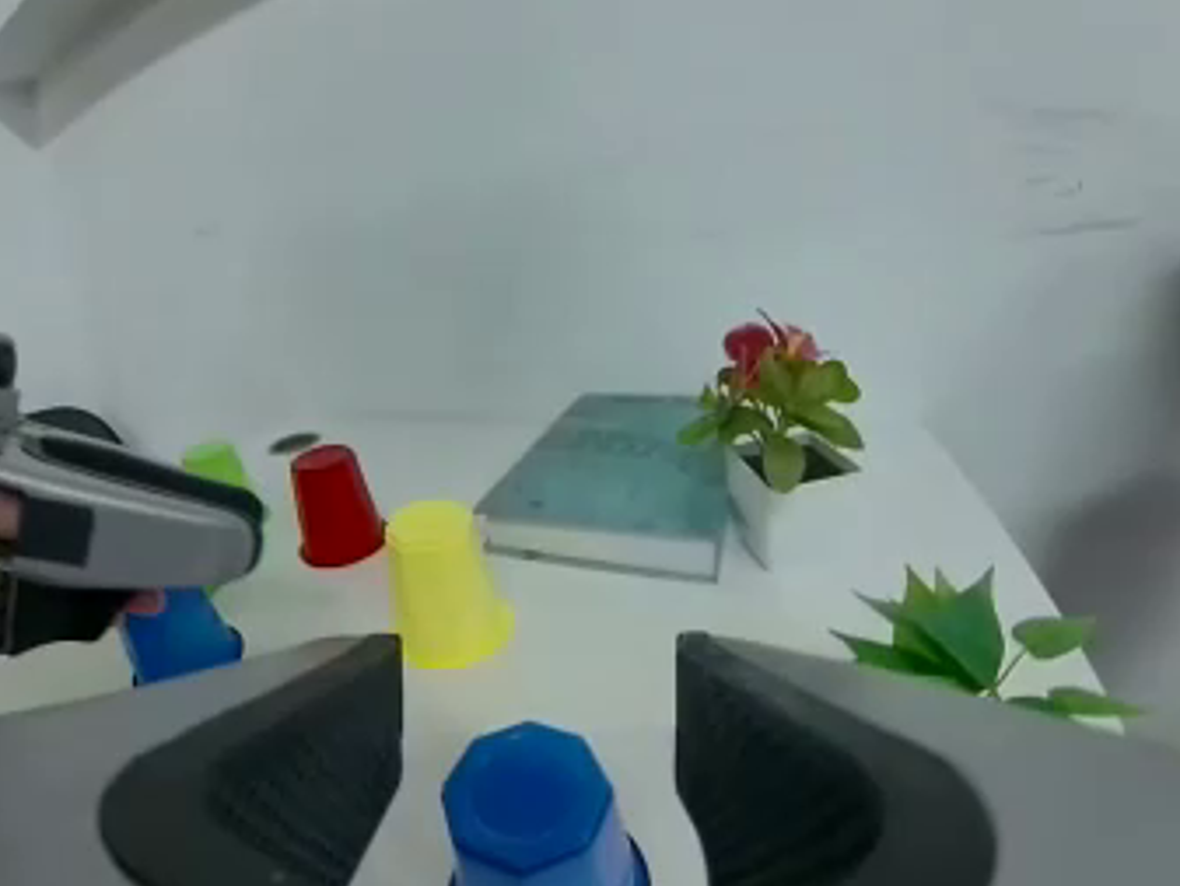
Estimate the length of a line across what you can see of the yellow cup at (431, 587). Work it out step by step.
Real size ~ 5.3 cm
Edges: (394, 596), (489, 574)
Size in the image = sqrt((489 - 394)**2 + (596 - 574)**2) = 98 px
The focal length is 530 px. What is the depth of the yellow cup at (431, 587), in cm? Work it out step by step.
Depth = focal length * real size / size in the image = 530 * 5.3 / 98 = 28.7 cm
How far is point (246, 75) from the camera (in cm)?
59.6
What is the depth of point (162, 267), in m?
0.759
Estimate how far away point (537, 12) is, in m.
0.465
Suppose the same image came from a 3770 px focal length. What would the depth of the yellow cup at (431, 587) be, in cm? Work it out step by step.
Depth = focal length * real size / size in the image = 3770 * 5.3 / 98 = 203.9 cm
